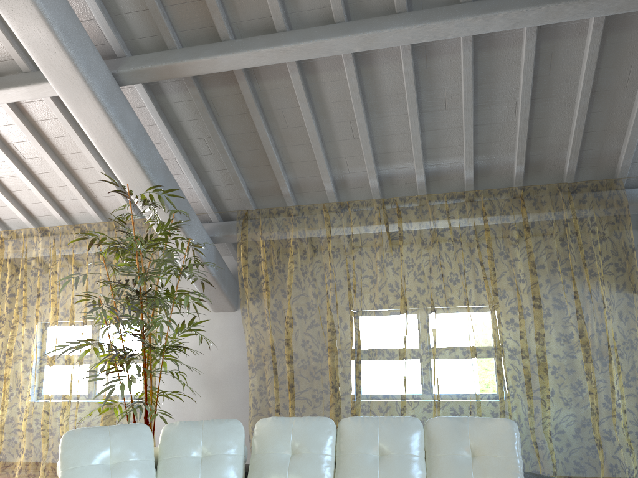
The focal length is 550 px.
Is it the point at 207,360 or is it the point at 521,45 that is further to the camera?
the point at 207,360

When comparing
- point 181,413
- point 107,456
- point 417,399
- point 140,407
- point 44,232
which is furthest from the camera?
point 44,232

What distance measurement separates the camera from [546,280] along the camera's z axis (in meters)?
10.2

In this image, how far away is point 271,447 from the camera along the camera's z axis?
120 inches

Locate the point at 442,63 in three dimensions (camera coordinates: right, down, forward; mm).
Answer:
(920, -1315, 4129)

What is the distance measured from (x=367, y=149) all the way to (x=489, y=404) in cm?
674

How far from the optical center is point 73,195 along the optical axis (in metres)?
5.73

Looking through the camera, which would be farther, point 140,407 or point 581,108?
point 581,108

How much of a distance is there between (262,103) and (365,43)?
1.14 metres

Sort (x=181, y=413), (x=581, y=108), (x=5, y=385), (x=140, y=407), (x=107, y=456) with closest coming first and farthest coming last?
(x=107, y=456), (x=140, y=407), (x=581, y=108), (x=181, y=413), (x=5, y=385)

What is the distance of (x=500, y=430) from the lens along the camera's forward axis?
283 cm

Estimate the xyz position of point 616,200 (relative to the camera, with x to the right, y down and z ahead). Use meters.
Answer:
(5.33, -0.69, 9.91)

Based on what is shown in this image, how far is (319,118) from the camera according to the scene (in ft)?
15.2

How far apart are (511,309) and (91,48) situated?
8.56m

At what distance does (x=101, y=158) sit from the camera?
207 inches

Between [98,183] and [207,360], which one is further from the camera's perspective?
[207,360]

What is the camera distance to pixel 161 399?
620cm

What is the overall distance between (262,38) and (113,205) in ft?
9.07

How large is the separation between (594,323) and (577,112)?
5723 mm

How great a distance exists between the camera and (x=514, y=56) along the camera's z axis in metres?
4.03

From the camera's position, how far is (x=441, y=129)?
15.2 ft

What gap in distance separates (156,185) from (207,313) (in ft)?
6.86

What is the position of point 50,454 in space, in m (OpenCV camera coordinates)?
(-6.12, 4.90, 12.58)
